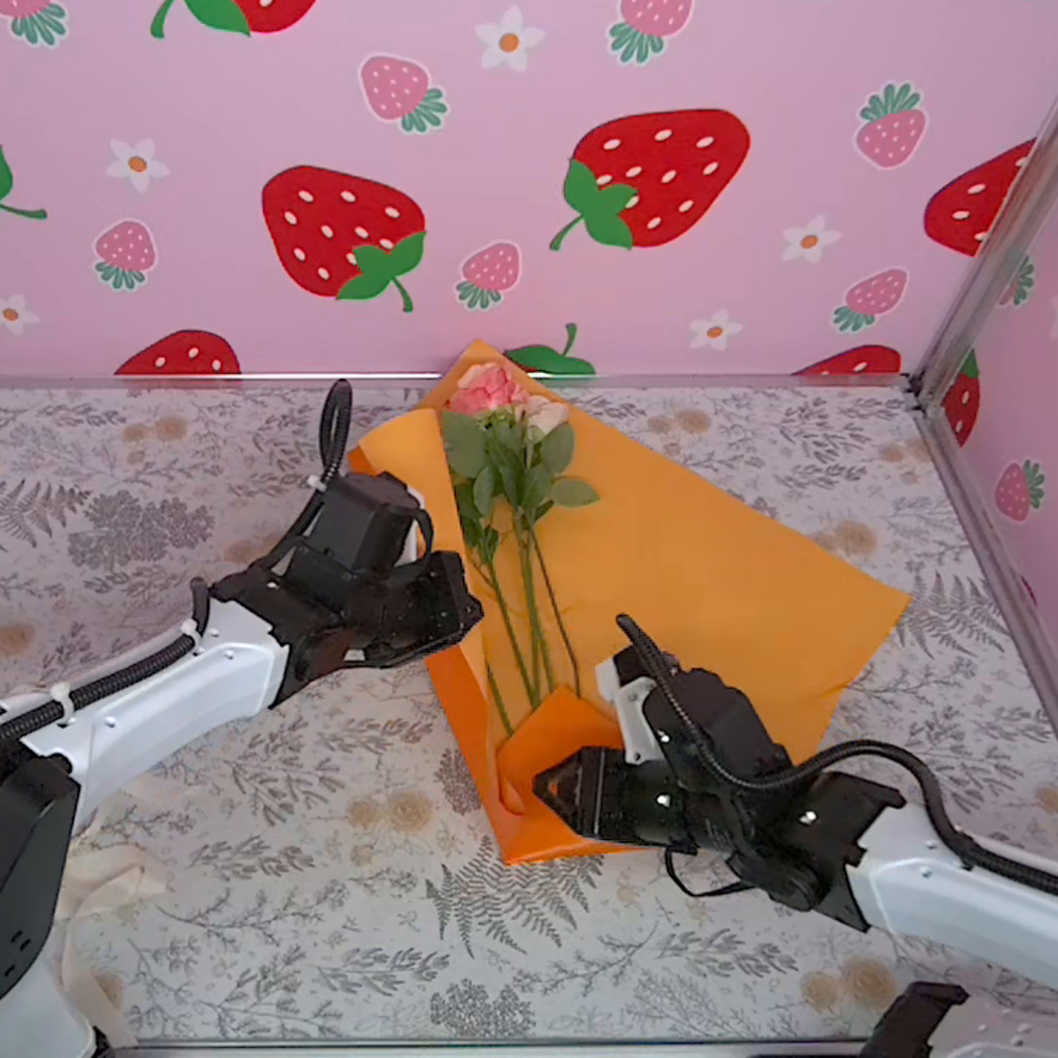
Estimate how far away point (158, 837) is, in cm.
89.1
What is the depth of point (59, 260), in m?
1.142
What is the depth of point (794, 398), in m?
1.238
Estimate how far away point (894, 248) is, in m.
1.131
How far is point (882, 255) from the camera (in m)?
1.136
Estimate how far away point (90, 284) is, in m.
1.165
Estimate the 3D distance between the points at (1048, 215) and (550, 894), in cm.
85.4
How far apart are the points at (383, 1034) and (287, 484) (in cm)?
56.0
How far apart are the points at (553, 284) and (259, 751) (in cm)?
61.2
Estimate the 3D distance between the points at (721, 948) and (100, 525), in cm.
72.4
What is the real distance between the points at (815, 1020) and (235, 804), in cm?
49.9
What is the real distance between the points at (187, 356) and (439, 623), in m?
0.620
